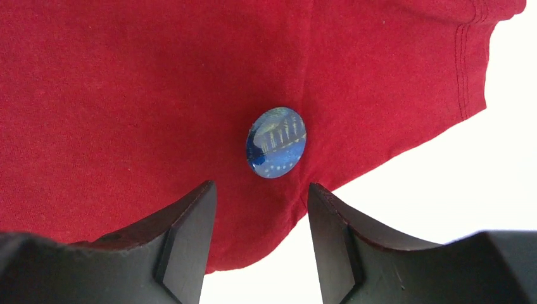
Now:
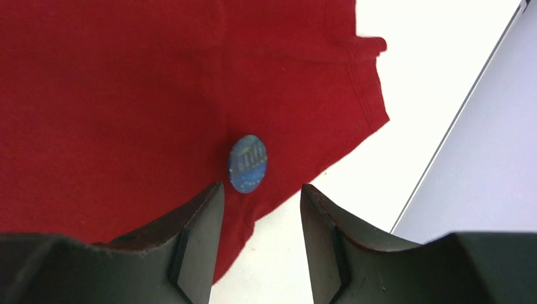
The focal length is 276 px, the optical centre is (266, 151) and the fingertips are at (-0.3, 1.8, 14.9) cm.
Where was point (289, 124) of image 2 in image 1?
[372, 94]
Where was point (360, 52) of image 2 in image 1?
[488, 10]
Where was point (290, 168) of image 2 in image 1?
[361, 147]
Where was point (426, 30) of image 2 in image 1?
out of view
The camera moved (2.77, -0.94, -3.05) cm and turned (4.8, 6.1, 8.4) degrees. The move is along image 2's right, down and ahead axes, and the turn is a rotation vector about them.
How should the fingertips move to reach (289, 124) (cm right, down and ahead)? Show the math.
Same point in image 1: (372, 94)
Lens distortion: small
With the camera's turn undone = (372, 94) rotated by (-4.8, -6.1, -8.4) degrees = (331, 107)
Parallax in x = 331 - 289 = 42 px
Pixels from centre = 331 - 266 = 65 px
Depth = (focal length * move right - pixels from centre * move ahead) / parallax = (276 * 2.77 - 65 * (-3.05)) / 42 = (764.52 - (-198.25)) / 42 = 962.77 / 42 = 22.9 cm
Right of the camera = (x - centre x) * depth / focal length = (289 - 266) * 22.9 / 276 = 1.9 cm
Down from the camera = (y - centre y) * depth / focal length = (124 - 151) * 22.9 / 276 = -2.2 cm
From the fingertips = (right, down, depth) - fingertips = (1.9, -2.2, 22.9) - (-0.3, 1.8, 14.9) = (2.2, -4.0, 8.0) cm
If I closed now, would that point be between the fingertips? no
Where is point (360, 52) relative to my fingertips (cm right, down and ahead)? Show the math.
Same point in image 1: (488, 10)
Lens distortion: small
With the camera's turn undone = (488, 10) rotated by (-4.8, -6.1, -8.4) degrees = (418, 21)
Parallax in x = 418 - 360 = 58 px
Pixels from centre = 418 - 266 = 152 px
Depth = (focal length * move right - pixels from centre * move ahead) / parallax = (276 * 2.77 - 152 * (-3.05)) / 58 = (764.52 - (-463.6)) / 58 = 1228.12 / 58 = 21.2 cm
Right of the camera = (x - centre x) * depth / focal length = (360 - 266) * 21.2 / 276 = 7.2 cm
Down from the camera = (y - centre y) * depth / focal length = (52 - 151) * 21.2 / 276 = -7.6 cm
From the fingertips = (right, down, depth) - fingertips = (7.2, -7.6, 21.2) - (-0.3, 1.8, 14.9) = (7.5, -9.4, 6.3) cm
If I closed now, would that point be between the fingertips? no
